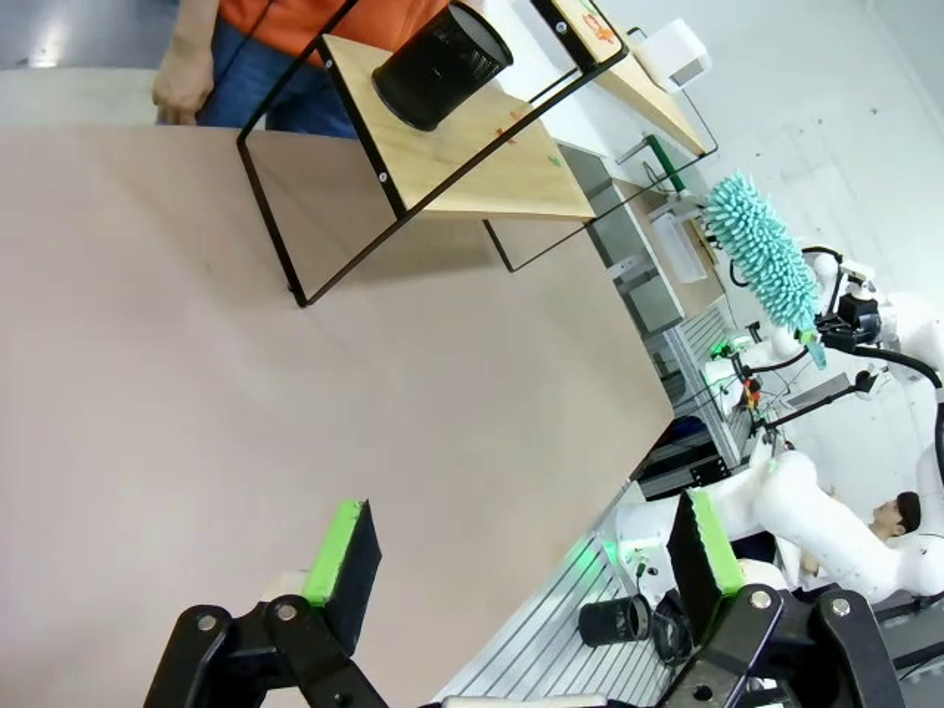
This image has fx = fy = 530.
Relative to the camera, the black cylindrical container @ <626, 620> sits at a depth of 79 cm.
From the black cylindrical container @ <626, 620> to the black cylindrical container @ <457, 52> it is 83 cm.
